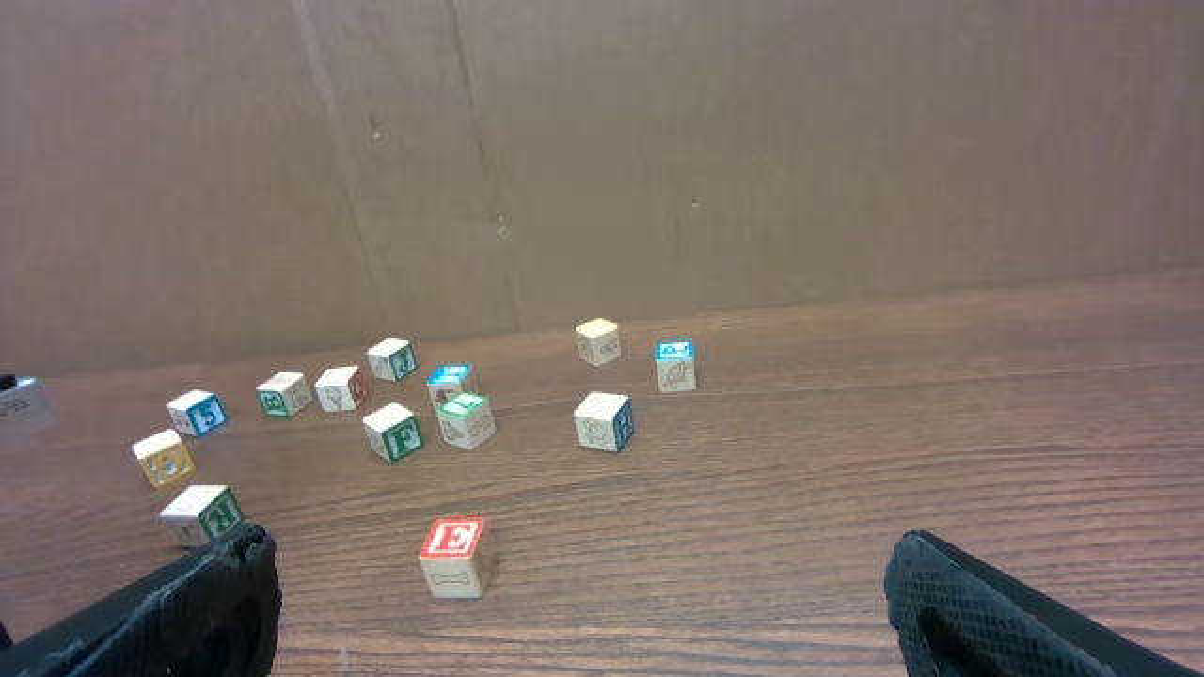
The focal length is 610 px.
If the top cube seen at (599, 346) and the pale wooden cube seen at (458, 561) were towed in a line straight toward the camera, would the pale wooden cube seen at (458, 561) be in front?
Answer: Yes.
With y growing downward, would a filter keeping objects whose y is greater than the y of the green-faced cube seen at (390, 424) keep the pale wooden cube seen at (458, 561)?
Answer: Yes.
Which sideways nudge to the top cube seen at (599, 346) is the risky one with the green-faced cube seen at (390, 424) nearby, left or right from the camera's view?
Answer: Left.
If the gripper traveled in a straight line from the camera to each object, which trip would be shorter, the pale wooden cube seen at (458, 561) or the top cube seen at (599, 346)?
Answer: The pale wooden cube.
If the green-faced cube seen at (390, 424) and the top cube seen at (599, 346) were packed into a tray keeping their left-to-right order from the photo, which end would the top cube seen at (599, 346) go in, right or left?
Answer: Right.
